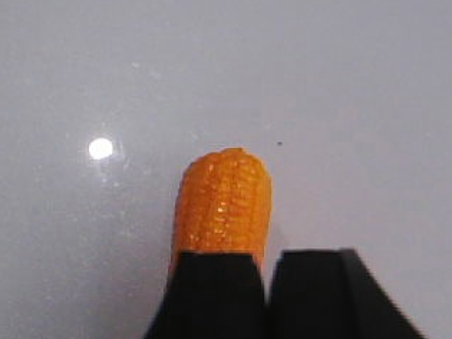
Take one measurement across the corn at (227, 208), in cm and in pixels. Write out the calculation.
True size ≈ 4.2 cm
Edge pixels: (177, 205), (270, 212)
Apparent size = √((270 − 177)² + (212 − 205)²) = 93 px
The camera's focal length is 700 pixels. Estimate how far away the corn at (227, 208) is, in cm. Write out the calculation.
Depth = focal length × true size ÷ apparent size = 700 × 4.2 ÷ 93 = 31.6 cm
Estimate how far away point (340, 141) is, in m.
0.38
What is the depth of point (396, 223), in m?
0.36
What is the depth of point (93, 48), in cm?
41.7
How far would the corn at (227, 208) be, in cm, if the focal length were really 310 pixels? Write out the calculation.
Depth = focal length × true size ÷ apparent size = 310 × 4.2 ÷ 93 = 14.0 cm
